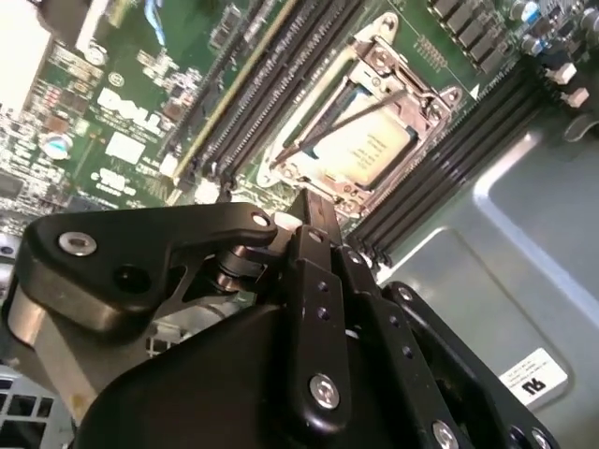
Calculate the distance from point (170, 180) to point (365, 154).
1. 10.2 centimetres
2. 18.1 centimetres
3. 5.7 centimetres
Answer: 1
Camera distance of point (485, 50)?
1. 10.9 centimetres
2. 17.4 centimetres
Answer: 2
Which is further into the scene, point (390, 158) or point (238, 41)?
1. point (238, 41)
2. point (390, 158)
Answer: 2
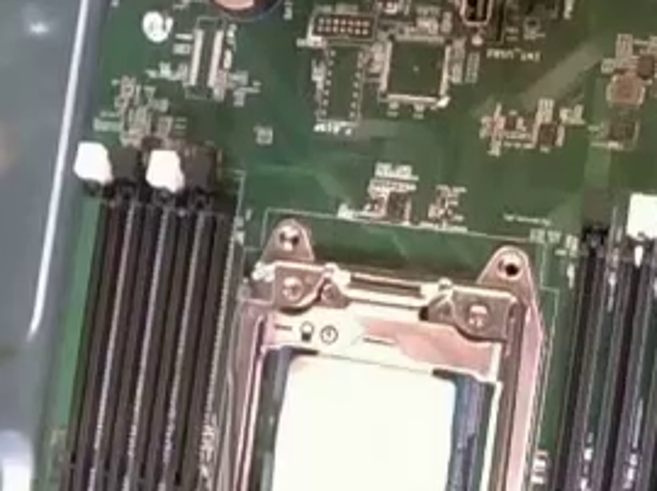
Calculate the distance from point (643, 18) to point (71, 448).
1. 9.7 centimetres
2. 61.2 centimetres
3. 17.9 centimetres
4. 33.0 centimetres
Answer: 3
Camera distance of point (334, 436)?
1. 22.8 centimetres
2. 50.1 centimetres
3. 4.7 centimetres
4. 10.4 centimetres
Answer: 1
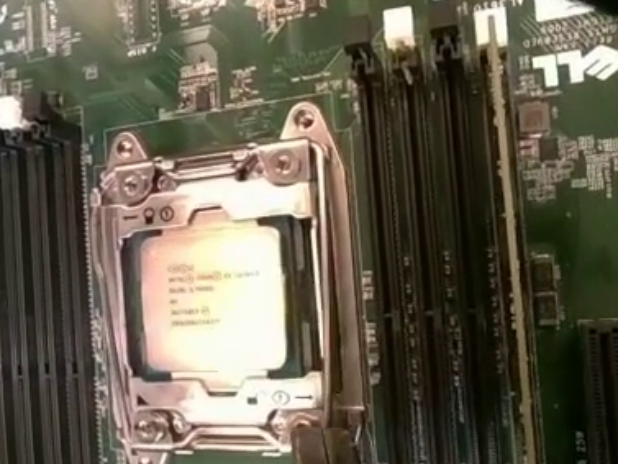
Calculate the distance from point (590, 90) to point (107, 412).
1. 15.6 centimetres
2. 24.2 centimetres
Answer: 1
Camera distance of point (304, 364)?
1. 7.9 centimetres
2. 11.5 centimetres
3. 16.7 centimetres
4. 5.5 centimetres
Answer: 3
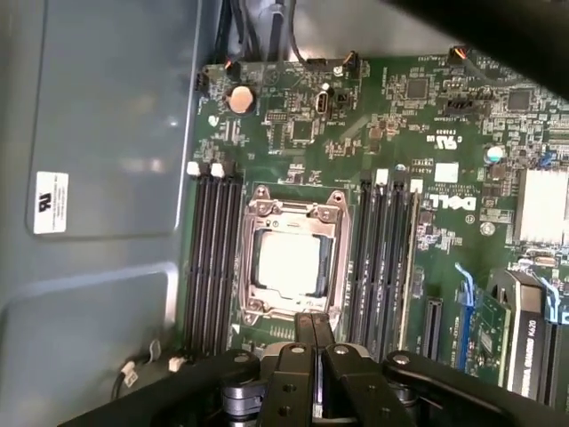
Calculate the distance from point (236, 350) to point (523, 270).
1. 28.6 centimetres
2. 18.0 centimetres
Answer: 2
Camera distance of point (523, 270)?
1. 9.9 centimetres
2. 20.4 centimetres
Answer: 2
